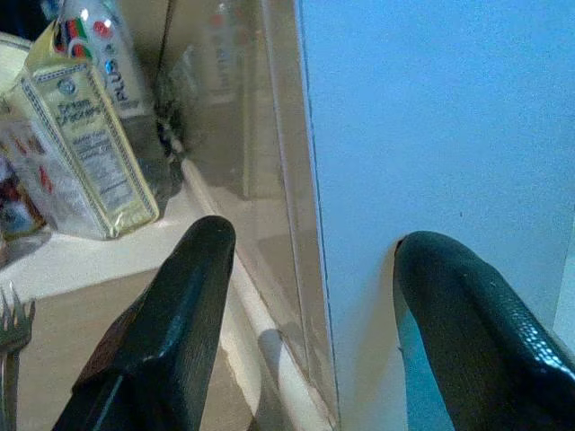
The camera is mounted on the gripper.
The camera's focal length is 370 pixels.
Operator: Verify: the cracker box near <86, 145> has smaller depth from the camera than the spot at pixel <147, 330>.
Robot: Nope.
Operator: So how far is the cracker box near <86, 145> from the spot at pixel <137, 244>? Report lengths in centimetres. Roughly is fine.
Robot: About 12 cm.
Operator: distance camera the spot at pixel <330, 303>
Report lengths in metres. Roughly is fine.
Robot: About 0.10 m.
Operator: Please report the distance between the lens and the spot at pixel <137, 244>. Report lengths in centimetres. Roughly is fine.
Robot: About 39 cm.
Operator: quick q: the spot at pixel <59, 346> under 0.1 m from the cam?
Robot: Nope.
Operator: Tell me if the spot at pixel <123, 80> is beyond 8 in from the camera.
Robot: Yep.
